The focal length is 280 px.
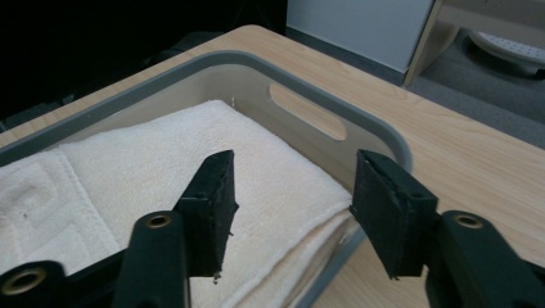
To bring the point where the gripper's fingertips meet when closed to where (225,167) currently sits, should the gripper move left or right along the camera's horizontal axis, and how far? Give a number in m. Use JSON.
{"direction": "left", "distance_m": 0.024}

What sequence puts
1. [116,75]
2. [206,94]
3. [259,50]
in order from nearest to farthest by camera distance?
[206,94] → [259,50] → [116,75]

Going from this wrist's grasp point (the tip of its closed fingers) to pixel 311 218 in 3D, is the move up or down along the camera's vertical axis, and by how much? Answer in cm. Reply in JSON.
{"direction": "down", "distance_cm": 3.3}

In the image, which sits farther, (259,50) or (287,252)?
(259,50)

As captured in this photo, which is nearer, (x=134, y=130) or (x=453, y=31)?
(x=134, y=130)

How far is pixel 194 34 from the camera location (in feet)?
3.310

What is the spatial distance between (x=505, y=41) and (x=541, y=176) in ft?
5.022

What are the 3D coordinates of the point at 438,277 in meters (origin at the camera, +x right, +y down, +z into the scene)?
(0.039, 0.029, 0.065)

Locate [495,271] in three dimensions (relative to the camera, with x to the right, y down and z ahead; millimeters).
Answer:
(41, 22, 51)

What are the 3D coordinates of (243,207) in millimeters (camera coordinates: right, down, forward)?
(-18, 34, 177)

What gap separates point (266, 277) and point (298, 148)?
0.423 feet

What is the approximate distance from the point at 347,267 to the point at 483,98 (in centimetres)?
140.5

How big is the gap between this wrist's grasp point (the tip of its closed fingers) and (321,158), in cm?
13.1

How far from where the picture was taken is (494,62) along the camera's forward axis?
4.689 ft

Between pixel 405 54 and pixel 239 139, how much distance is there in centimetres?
126.5

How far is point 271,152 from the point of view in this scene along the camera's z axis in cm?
20.5

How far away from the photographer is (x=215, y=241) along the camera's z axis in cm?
7.3

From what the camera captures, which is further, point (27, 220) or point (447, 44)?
point (447, 44)

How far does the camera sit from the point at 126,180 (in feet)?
0.541

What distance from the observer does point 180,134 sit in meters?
0.203

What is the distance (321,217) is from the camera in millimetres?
168

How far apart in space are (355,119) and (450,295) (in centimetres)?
14.5

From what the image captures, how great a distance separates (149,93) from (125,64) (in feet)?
2.645

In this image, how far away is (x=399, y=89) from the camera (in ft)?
1.162

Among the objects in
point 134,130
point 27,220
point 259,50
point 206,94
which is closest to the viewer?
point 27,220

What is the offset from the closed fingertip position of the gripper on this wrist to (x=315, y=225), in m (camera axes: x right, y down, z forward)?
(0.017, 0.036, 0.053)

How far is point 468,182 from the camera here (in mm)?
257
